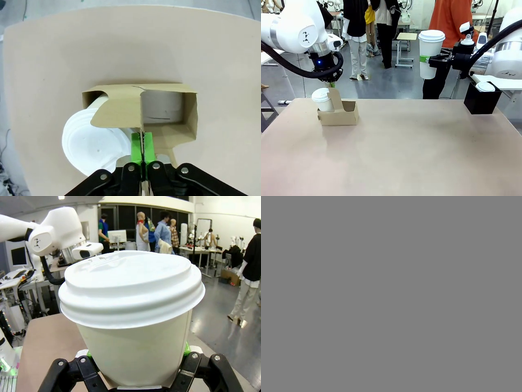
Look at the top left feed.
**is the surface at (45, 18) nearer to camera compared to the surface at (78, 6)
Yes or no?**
yes

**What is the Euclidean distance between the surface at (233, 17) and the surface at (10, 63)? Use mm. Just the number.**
553

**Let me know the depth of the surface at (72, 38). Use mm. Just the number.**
332

